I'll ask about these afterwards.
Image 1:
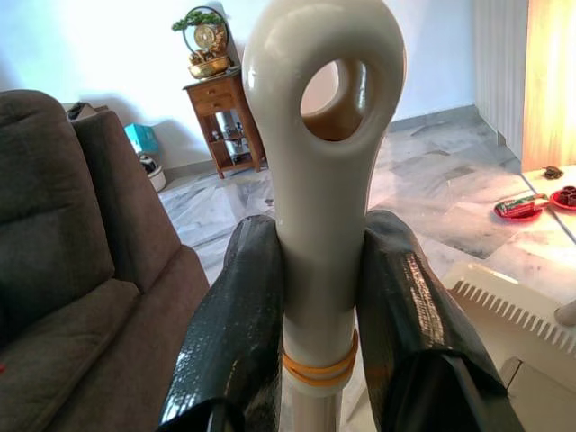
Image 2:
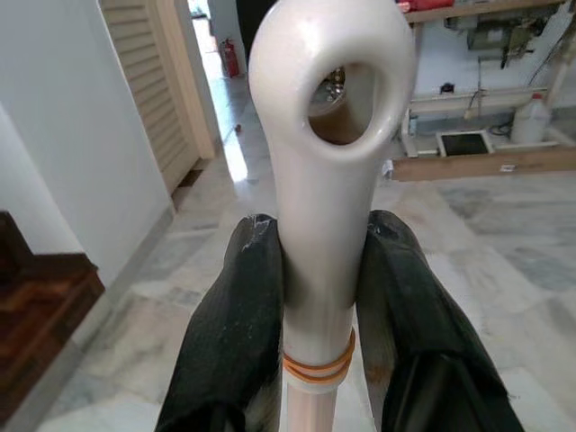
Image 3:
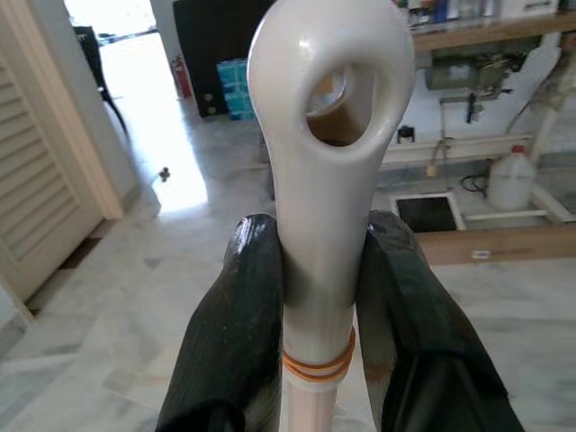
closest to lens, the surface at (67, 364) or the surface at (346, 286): The surface at (346, 286).
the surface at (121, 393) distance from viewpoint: 89.7 cm.
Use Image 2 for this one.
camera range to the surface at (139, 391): 87.8 cm.
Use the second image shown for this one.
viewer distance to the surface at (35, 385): 83.8 cm.
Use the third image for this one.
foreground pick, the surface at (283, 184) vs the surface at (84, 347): The surface at (283, 184).
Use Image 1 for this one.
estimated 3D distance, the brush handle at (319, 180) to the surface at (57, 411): 71.7 cm.
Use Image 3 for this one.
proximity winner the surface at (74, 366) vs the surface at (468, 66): The surface at (74, 366).
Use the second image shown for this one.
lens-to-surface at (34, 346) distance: 84.1 cm.
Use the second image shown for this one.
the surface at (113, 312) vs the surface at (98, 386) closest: The surface at (98, 386).
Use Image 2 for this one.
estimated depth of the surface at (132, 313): 110.6 cm.
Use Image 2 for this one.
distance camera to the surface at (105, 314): 108.5 cm.
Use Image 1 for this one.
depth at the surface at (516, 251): 121.0 cm.
